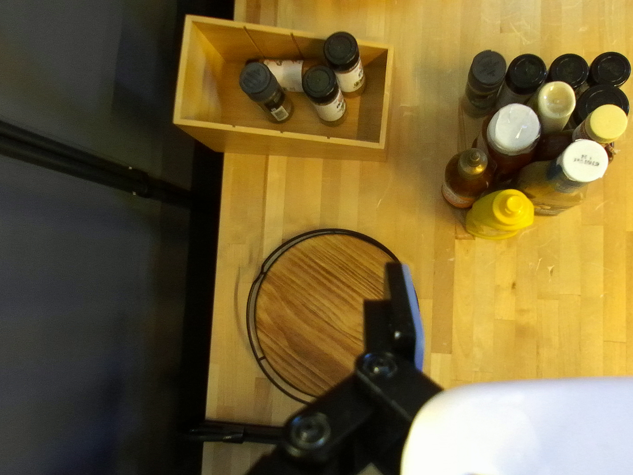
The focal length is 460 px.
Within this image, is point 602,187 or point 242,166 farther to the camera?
point 242,166

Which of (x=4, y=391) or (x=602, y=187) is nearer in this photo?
(x=4, y=391)

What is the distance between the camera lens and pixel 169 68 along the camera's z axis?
868 mm

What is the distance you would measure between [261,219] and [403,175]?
0.223 m

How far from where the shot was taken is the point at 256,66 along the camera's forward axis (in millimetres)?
601

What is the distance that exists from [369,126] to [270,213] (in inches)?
7.82

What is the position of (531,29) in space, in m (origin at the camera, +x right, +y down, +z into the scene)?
(0.311, -0.300, 0.651)

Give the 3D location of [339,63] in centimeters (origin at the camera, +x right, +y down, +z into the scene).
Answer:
(3.0, -22.0, 58.6)

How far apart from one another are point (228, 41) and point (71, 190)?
0.980ft

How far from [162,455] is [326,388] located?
1.323 feet

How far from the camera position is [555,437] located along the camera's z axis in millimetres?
68

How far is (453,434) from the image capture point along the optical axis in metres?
0.071

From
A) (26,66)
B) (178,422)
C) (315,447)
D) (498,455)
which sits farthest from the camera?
(178,422)

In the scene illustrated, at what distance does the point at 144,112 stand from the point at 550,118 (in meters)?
0.637

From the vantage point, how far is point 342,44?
585 millimetres

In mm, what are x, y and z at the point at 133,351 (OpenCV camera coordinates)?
(-297, 185, 770)

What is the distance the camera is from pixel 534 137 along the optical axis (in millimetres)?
497

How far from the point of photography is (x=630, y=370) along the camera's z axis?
0.578 metres

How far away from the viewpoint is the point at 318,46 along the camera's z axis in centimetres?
64.2

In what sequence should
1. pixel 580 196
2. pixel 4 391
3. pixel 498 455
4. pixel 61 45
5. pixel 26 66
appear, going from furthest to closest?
pixel 61 45 → pixel 26 66 → pixel 4 391 → pixel 580 196 → pixel 498 455

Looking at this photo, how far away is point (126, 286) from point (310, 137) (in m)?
0.389

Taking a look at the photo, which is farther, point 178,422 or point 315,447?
point 178,422

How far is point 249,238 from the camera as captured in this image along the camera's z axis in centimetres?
71.0
